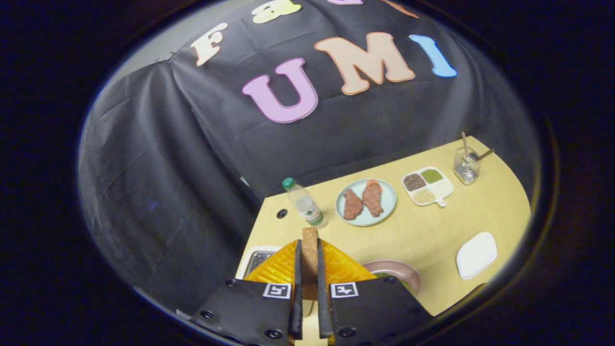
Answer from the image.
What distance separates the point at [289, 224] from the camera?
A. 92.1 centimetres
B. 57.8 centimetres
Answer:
B
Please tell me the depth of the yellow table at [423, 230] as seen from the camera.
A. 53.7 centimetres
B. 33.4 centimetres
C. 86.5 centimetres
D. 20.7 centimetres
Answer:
B
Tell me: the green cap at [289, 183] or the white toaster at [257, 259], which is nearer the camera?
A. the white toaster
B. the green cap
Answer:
A
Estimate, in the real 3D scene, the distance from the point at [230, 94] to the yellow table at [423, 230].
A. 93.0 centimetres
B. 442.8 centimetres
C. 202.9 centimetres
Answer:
A
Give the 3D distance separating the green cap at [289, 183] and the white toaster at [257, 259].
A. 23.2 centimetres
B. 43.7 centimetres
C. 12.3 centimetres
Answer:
A
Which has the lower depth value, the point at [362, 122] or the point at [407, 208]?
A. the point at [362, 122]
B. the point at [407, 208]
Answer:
B
